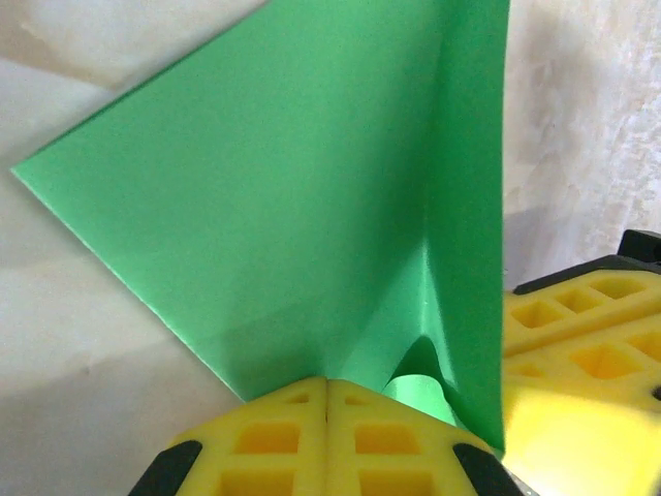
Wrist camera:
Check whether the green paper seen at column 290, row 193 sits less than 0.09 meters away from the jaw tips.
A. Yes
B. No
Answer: A
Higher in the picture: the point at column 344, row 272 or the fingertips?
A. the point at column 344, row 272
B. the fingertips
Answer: A
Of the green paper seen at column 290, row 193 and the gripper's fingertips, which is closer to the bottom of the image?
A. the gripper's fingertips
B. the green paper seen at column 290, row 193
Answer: A
